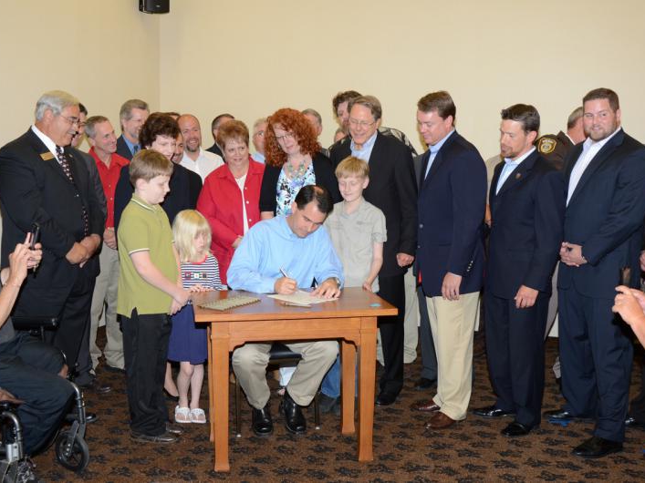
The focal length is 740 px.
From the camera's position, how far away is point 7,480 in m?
3.32

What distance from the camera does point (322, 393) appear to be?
486 cm

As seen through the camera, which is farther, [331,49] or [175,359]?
[331,49]

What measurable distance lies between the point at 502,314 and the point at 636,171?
1.14m

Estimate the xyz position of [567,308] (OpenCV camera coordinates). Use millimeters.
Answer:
(1466, 401, 4427)

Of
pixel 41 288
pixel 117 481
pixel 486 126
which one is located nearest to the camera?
pixel 117 481

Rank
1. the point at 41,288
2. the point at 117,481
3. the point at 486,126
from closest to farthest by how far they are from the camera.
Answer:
the point at 117,481 → the point at 41,288 → the point at 486,126

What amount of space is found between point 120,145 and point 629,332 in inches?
158

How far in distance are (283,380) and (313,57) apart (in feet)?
12.8

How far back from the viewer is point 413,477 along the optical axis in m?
3.80

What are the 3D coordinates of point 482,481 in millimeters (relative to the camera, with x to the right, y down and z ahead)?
(814, 1226, 3780)

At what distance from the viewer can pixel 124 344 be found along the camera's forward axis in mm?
4175

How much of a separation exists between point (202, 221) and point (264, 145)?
787mm

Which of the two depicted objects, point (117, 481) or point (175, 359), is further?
point (175, 359)

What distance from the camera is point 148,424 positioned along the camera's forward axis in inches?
166

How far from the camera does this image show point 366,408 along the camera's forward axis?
401cm

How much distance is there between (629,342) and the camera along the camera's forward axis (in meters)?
4.21

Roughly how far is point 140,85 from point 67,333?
3.59 m

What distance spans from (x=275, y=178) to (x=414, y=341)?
2.08 meters

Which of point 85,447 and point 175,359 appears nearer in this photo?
point 85,447

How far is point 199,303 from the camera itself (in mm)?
3871

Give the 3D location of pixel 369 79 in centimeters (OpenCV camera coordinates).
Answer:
(48, -164, 752)

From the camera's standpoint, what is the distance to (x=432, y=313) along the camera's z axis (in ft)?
15.2
